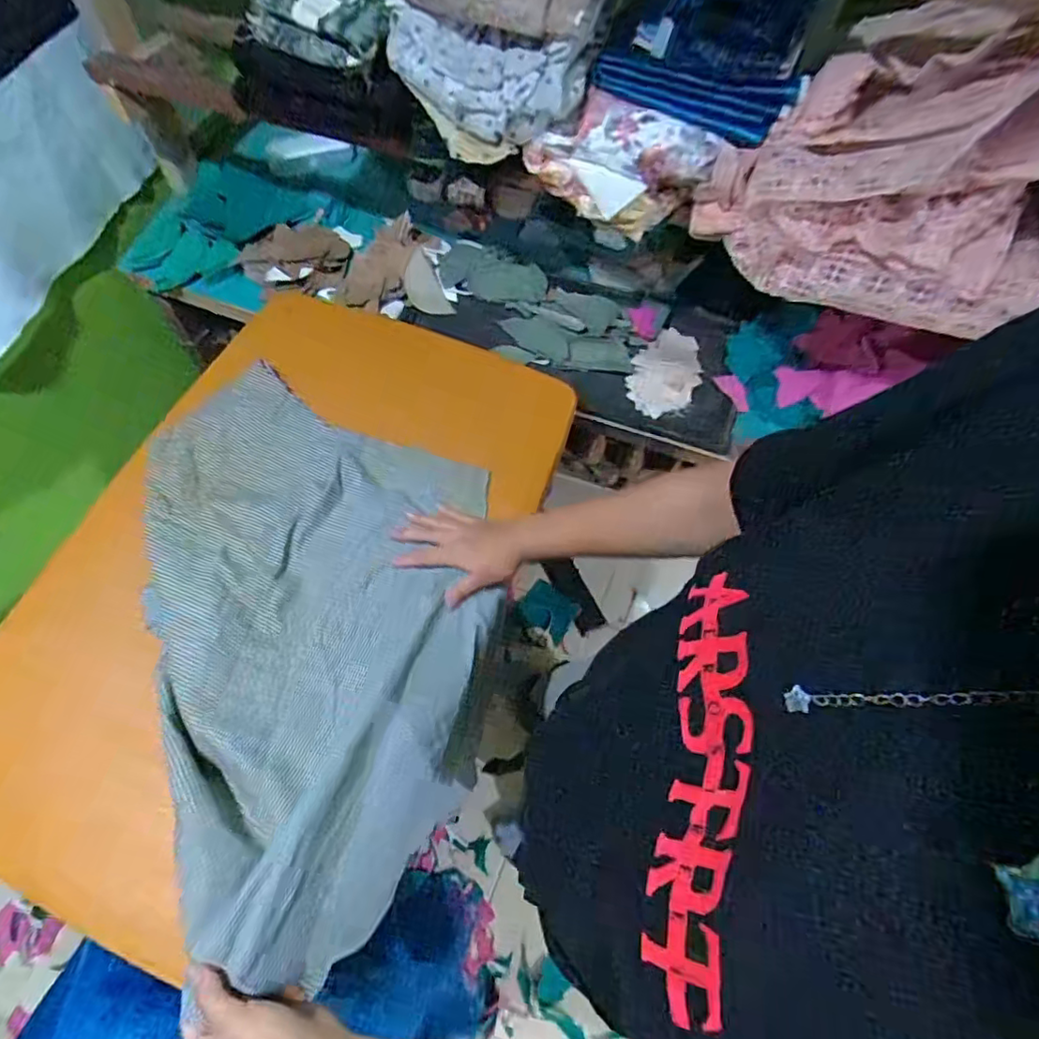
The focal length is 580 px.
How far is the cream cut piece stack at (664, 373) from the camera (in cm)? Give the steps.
Opposite edges: (664, 328), (664, 415)
True span ≈ 12.8 cm
Span in the image = 415 − 328 = 87 px
Distance from the camera = focal length × true span / span in the image = 580 × 12.8 / 87 = 85.3 cm
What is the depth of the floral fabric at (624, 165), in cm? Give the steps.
Opposite edges: (543, 134), (691, 200)
True span ≈ 17.9 cm
Span in the image = √((691 − 543)² + (200 − 134)²) = 162 px
Distance from the camera = focal length × true span / span in the image = 580 × 17.9 / 162 = 64.1 cm
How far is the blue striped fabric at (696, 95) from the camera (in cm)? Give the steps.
Opposite edges: (592, 70), (796, 102)
True span ≈ 20.6 cm
Span in the image = √((796 − 592)² + (102 − 70)²) = 206 px
Distance from the camera = focal length × true span / span in the image = 580 × 20.6 / 206 = 58.0 cm
